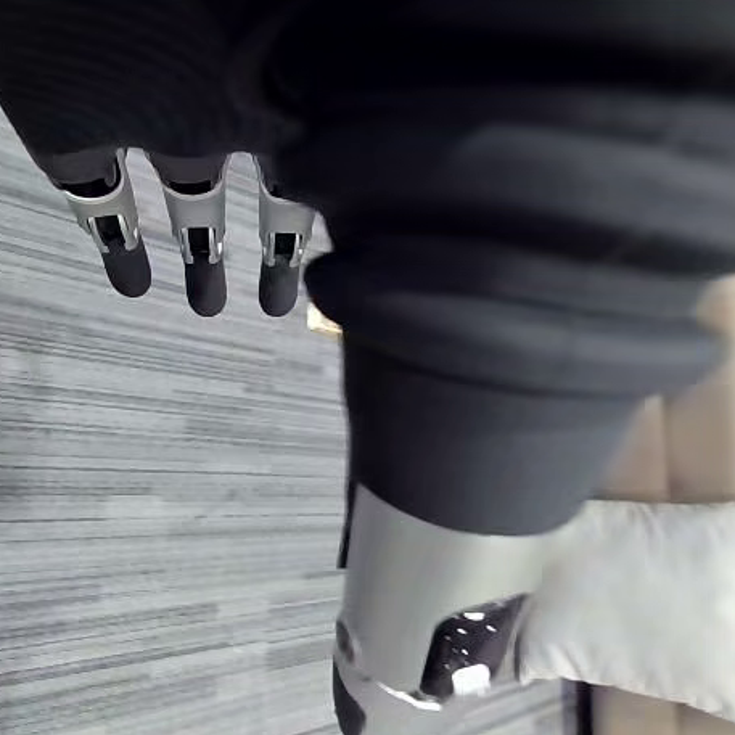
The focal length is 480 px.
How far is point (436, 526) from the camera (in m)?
0.080
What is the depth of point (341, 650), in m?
0.110
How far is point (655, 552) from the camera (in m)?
0.970
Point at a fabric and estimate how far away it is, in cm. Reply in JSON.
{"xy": [647, 608], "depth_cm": 96.6}
